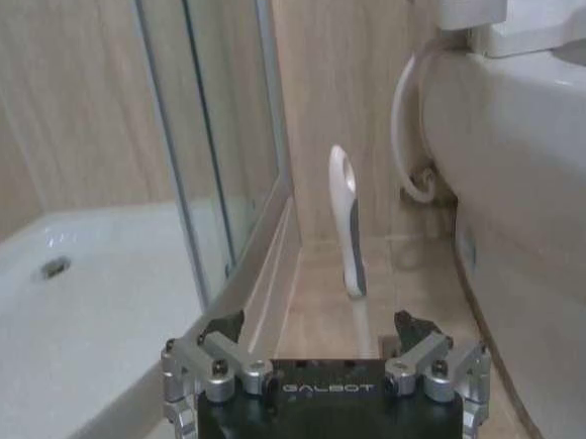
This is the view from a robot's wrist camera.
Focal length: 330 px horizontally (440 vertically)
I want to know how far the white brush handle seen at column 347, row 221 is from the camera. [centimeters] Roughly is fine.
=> 29 centimeters from the camera.
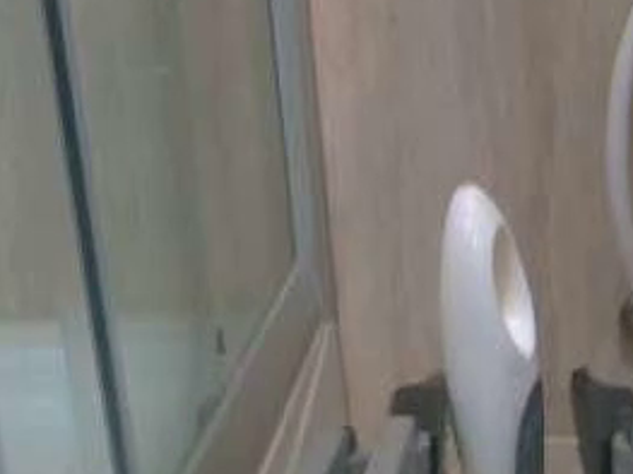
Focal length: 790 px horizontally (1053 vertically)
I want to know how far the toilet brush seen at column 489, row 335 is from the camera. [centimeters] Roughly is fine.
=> 17 centimeters from the camera.
